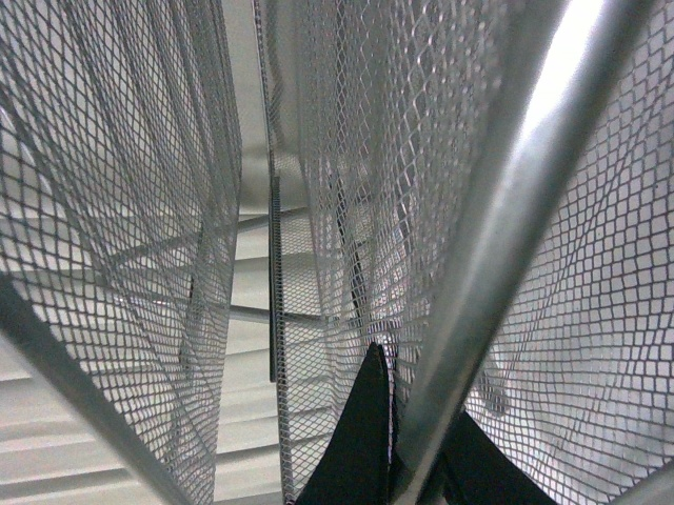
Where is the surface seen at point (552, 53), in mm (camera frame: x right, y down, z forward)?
(29, -28, 57)

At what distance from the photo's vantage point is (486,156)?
0.212ft

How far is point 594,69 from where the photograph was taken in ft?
0.184

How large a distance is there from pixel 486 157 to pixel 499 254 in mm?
15

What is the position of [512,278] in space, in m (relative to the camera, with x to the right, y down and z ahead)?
(0.028, 0.003, 0.066)

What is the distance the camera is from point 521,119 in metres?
0.060

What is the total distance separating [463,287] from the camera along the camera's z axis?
0.069m

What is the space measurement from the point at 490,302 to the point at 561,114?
0.097ft

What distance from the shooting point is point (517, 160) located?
2.41 inches

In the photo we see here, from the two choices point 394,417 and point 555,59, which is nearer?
point 555,59

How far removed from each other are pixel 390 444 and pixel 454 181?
4.8cm

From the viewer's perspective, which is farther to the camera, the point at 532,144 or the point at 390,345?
the point at 390,345

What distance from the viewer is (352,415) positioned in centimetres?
7.0

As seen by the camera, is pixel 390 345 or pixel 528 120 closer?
pixel 528 120

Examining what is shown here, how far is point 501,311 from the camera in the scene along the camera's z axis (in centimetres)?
6.9

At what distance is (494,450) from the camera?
66mm

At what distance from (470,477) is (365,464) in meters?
0.015

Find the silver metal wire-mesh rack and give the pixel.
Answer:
(504, 242)
